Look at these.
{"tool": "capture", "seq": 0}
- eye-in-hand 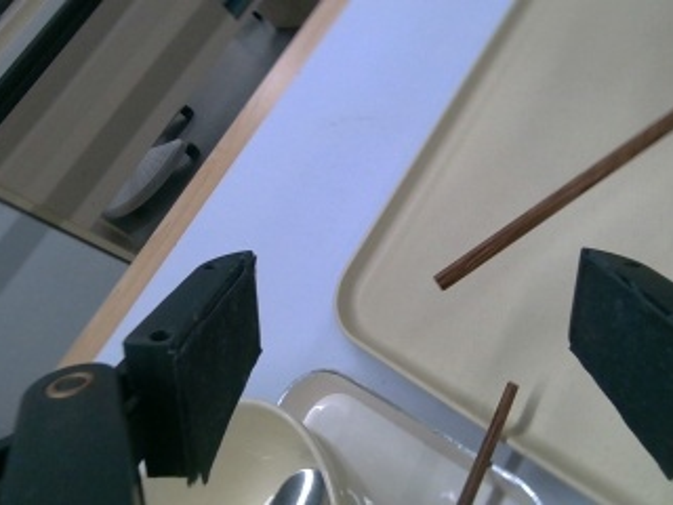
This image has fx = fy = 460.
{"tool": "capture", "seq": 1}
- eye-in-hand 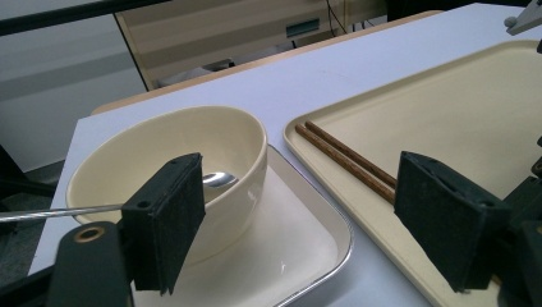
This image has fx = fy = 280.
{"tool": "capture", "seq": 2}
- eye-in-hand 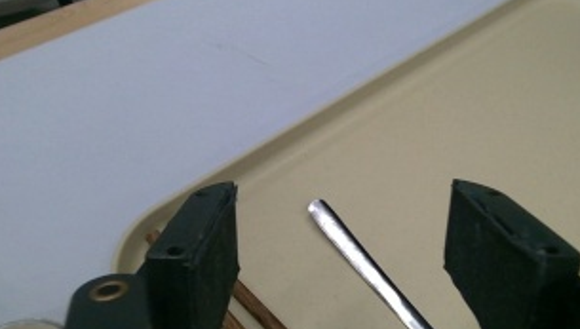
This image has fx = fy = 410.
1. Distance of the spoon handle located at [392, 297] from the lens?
About 0.165 metres from the camera.
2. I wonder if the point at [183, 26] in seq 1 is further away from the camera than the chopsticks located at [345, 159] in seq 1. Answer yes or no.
Yes.
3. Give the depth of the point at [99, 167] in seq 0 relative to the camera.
Maybe 1.323 metres.
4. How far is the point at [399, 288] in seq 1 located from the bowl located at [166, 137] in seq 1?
I'd say 0.189 metres.
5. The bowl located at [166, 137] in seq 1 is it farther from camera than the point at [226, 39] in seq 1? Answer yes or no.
No.
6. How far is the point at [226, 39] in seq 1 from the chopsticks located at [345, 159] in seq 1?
roughly 1.367 metres
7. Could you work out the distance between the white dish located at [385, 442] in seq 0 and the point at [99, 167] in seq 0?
That's roughly 1.343 metres.
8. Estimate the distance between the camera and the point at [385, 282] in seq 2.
The camera is 0.170 metres from the point at [385, 282] in seq 2.
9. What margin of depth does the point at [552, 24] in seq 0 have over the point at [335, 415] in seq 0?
About 0.042 metres.
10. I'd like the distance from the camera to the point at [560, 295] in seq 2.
Roughly 0.067 metres.
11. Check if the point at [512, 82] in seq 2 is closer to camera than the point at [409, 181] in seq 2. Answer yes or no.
No.
